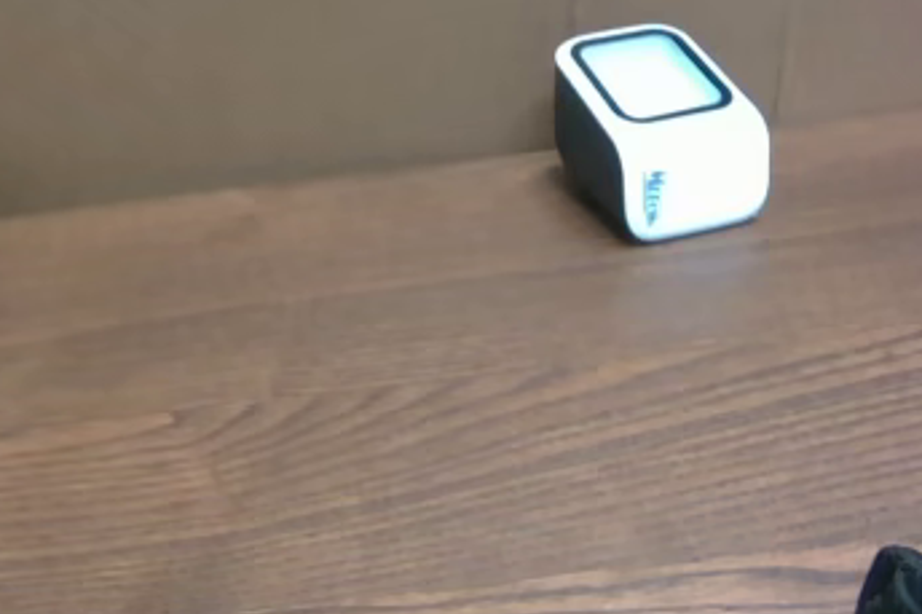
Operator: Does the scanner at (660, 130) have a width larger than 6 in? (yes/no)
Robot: No
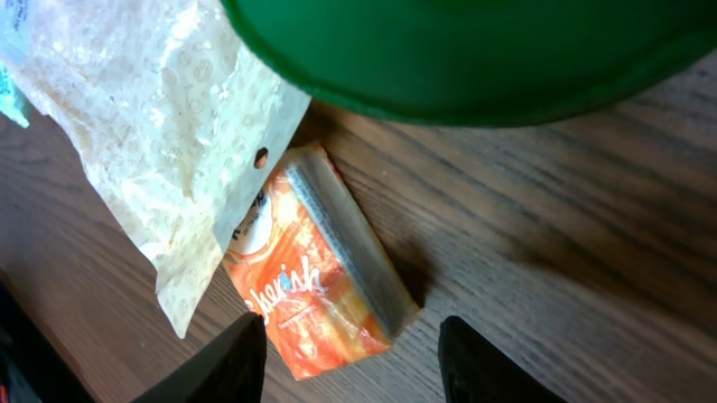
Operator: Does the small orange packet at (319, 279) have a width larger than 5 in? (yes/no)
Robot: No
